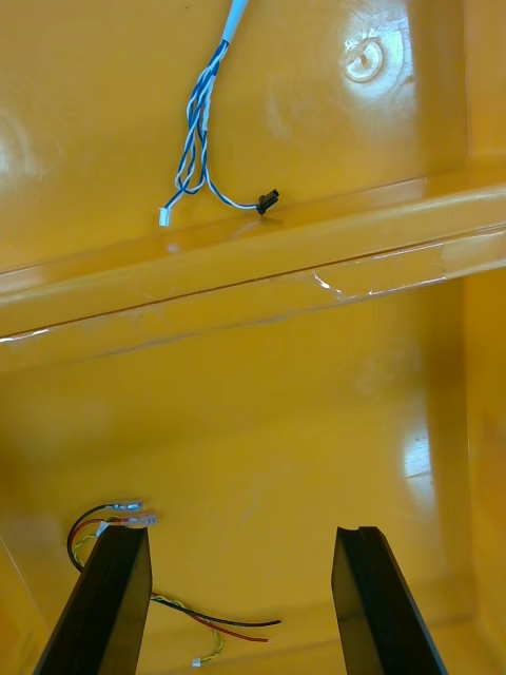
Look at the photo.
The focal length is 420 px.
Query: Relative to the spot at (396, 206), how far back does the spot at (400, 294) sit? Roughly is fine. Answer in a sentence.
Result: The gap is 3 inches.
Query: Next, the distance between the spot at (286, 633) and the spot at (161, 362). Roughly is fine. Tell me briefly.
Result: approx 9 inches
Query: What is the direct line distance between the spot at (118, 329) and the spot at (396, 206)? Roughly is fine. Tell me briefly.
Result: Just about 4 inches.
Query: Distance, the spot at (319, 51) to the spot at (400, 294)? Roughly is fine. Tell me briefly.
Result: Looks like 5 inches.
